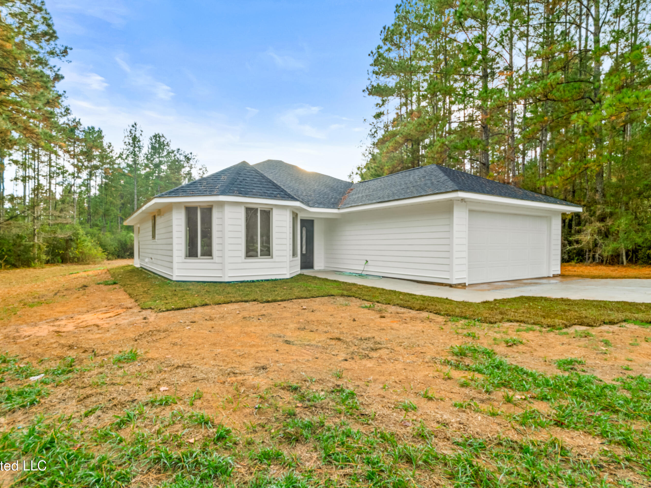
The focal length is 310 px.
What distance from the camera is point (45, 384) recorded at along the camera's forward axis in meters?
2.44

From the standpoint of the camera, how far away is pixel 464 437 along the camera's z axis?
1.83 m

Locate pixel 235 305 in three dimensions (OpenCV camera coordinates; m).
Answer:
(-1.76, 1.19, 5.83)

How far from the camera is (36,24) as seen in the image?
12.5m

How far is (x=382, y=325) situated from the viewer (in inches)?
178

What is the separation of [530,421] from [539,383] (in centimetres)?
71

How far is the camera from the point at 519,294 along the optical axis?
727cm

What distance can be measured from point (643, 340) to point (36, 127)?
706 inches

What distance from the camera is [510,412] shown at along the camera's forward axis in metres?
2.14

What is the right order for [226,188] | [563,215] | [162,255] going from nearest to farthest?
[226,188] → [162,255] → [563,215]

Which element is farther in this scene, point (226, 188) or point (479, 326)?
point (226, 188)

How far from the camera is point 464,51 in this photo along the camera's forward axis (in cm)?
1513

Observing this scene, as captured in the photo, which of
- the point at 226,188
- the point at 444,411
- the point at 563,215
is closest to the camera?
the point at 444,411

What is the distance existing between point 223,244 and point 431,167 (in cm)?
747

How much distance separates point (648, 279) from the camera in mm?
9419

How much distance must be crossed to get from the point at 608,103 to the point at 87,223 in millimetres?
34909

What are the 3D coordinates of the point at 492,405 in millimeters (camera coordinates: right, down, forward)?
(1187, 1151, 2242)

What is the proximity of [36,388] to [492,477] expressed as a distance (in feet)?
10.6

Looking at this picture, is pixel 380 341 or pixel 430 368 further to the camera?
pixel 380 341

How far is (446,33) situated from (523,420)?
19997mm

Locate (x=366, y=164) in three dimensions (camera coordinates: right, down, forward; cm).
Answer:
(301, -595, 2296)

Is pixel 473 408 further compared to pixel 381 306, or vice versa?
pixel 381 306

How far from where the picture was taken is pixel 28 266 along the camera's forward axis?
14362 millimetres
